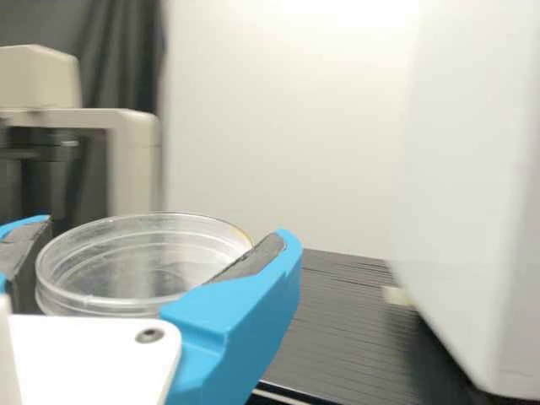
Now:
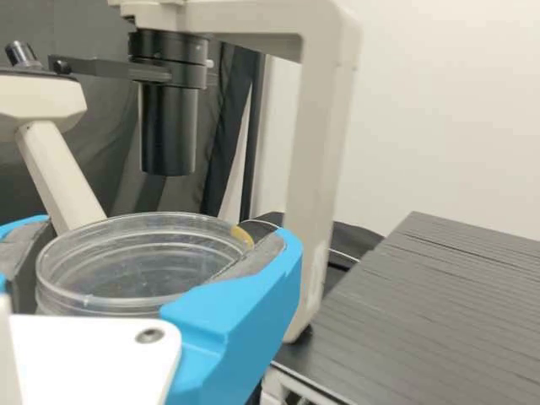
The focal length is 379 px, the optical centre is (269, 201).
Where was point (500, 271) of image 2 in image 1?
[316, 275]
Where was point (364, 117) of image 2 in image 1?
[246, 172]
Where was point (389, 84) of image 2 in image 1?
[261, 145]
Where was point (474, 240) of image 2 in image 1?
[311, 258]
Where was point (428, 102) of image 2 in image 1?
[292, 157]
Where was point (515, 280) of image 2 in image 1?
[322, 279]
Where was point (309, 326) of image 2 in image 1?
hidden
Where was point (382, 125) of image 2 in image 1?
[260, 177]
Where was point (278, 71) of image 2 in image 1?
[172, 138]
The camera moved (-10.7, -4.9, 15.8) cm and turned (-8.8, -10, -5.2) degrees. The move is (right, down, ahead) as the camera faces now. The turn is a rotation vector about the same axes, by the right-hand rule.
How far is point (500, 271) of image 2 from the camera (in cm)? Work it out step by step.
Same point in image 1: (316, 275)
Lens distortion: small
With the camera's turn undone = (316, 275) rotated by (8.8, 10, 5.2) degrees = (379, 224)
Disparity in x = 379 - 500 = -121 px
Pixels from centre = 379 - 269 = 110 px
Depth = (focal length * move right - pixels from centre * move ahead) / disparity = (379 * (-10.7) - 110 * 15.8) / (-121) = (-4055.3 - 1738) / (-121) = -5793.3 / (-121) = 47.9 cm
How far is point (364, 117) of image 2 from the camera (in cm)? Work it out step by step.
Same point in image 1: (246, 172)
Lens distortion: small
With the camera's turn undone = (246, 172) rotated by (8.8, 10, 5.2) degrees = (318, 113)
Disparity in x = 318 - 364 = -46 px
Pixels from centre = 318 - 269 = 49 px
Depth = (focal length * move right - pixels from centre * move ahead) / disparity = (379 * (-10.7) - 49 * 15.8) / (-46) = (-4055.3 - 774.2) / (-46) = -4829.5 / (-46) = 105.0 cm
